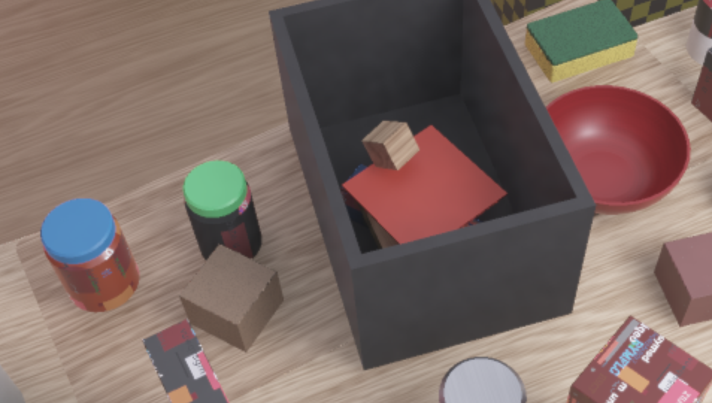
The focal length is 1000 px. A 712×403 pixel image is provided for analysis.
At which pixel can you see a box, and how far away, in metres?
[232,297], 0.894 metres

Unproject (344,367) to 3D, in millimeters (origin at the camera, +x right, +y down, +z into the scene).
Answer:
(-11, 151, 904)

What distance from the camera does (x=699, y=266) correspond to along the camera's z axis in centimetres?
88.4

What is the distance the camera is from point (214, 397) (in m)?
0.69

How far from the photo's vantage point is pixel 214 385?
692 millimetres

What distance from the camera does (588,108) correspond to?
1026 mm

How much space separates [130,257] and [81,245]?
67 millimetres

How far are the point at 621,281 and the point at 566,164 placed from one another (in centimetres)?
18.4

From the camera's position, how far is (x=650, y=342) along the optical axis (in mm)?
695

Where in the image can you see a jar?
(221, 209)

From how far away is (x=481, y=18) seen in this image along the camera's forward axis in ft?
3.06

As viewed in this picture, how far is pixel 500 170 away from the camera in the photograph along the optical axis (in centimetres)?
100.1

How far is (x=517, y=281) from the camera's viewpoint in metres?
0.85

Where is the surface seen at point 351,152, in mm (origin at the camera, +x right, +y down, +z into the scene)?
(-5, -51, 1047)
